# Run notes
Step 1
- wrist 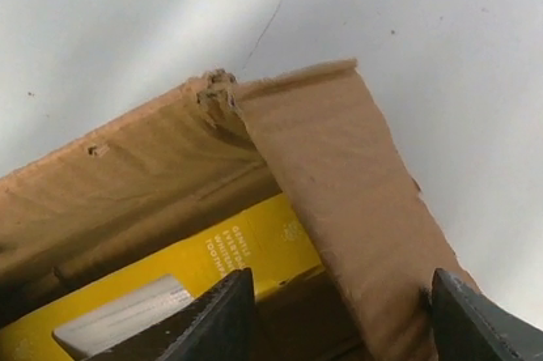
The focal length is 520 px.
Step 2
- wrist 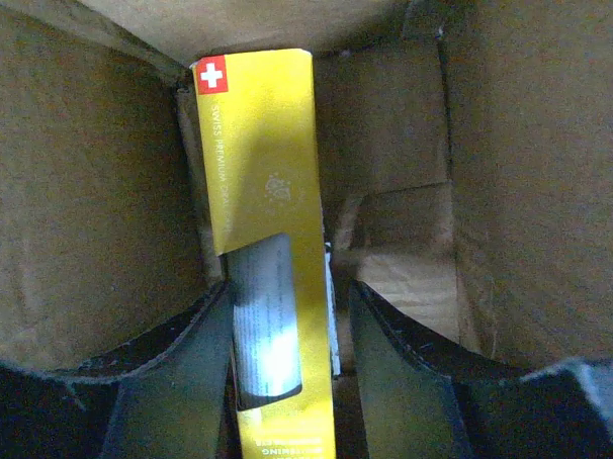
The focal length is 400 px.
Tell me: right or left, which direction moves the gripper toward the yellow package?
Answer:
left
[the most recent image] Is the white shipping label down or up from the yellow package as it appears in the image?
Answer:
down
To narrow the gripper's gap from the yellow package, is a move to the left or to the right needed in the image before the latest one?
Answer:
left
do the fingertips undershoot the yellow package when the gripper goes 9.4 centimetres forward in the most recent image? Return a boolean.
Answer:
false
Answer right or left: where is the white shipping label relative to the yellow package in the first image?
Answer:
left
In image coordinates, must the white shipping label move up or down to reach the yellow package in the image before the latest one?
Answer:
up
